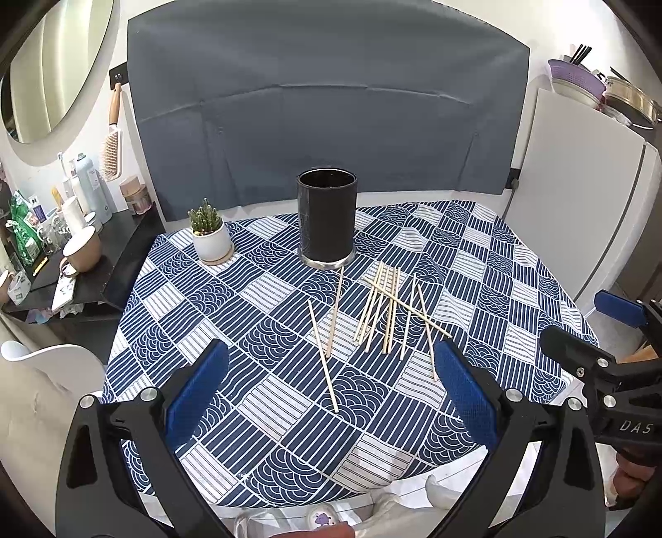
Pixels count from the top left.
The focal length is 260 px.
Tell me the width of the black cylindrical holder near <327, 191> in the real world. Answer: 9.6 cm
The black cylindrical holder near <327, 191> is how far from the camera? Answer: 38.4 cm
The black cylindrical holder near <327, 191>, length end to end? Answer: 19.1 cm
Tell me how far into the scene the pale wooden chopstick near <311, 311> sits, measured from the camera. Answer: 40.4 cm
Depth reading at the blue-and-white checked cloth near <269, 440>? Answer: 25.4 cm
